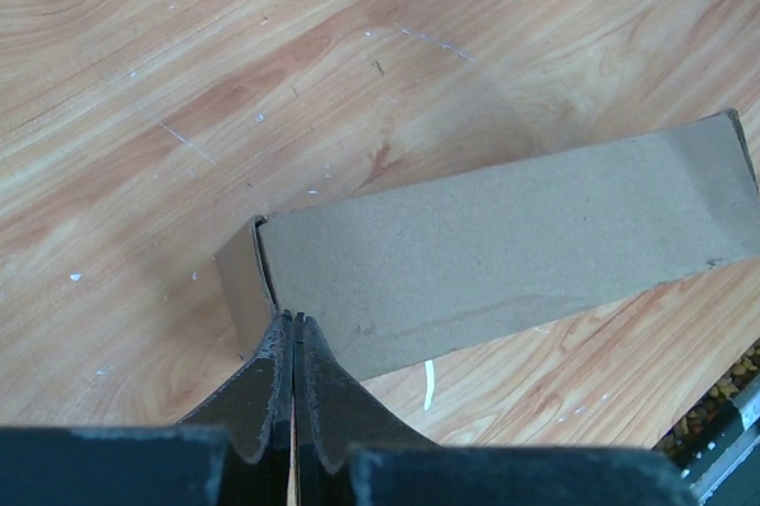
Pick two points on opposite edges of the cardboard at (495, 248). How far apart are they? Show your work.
Actual span ≈ 5.0 cm
Edge pixels: (478, 170), (515, 332)
Span in pixels = √((515 − 478)² + (332 − 170)²) = 166 px
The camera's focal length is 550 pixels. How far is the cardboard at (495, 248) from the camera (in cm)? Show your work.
Distance = focal length × actual span / span in pixels = 550 × 5.0 / 166 = 16.6 cm
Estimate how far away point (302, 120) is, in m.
0.251
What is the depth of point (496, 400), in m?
0.265
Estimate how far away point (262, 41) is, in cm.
24.9
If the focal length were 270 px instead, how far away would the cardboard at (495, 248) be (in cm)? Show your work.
Distance = focal length × actual span / span in pixels = 270 × 5.0 / 166 = 8.1 cm
